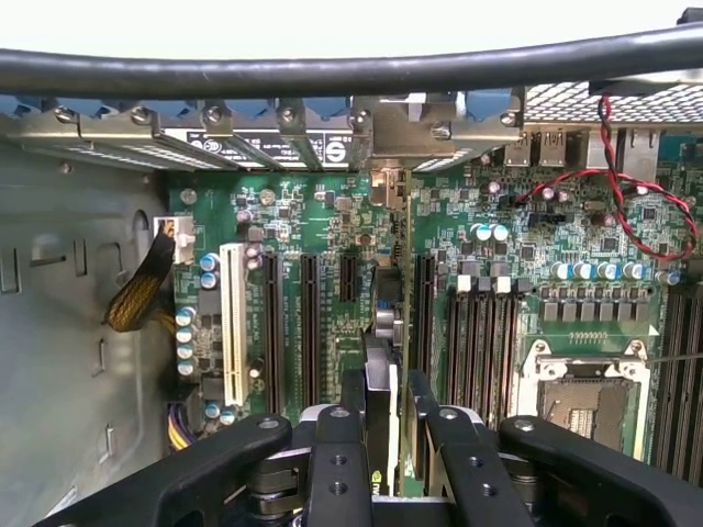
> The empty CPU socket @ (x=581, y=401) is how far from the camera? (in m) No need to be exact.
0.25
> So how far away from us is the motherboard @ (x=330, y=220) in this picture? (in m) No need to be exact.
0.23
> If I'm looking through this camera, how far away is pixel (x=55, y=292)? (in m) No need to be exact.
0.15
